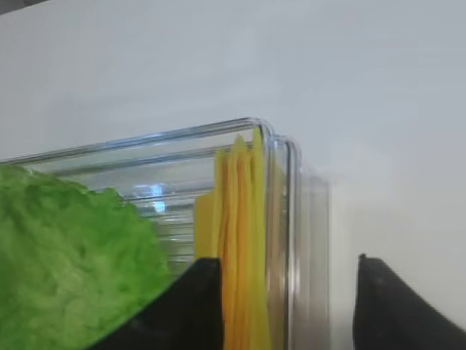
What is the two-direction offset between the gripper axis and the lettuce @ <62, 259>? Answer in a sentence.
Aligning the claw with the lettuce @ <62, 259> in the gripper's own frame takes 5.0 in left and 2.8 in down.

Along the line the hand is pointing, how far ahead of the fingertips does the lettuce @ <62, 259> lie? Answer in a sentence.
Counting only the direction the gripper points, the lettuce @ <62, 259> is ahead of the jaw tips by 5.7 in.

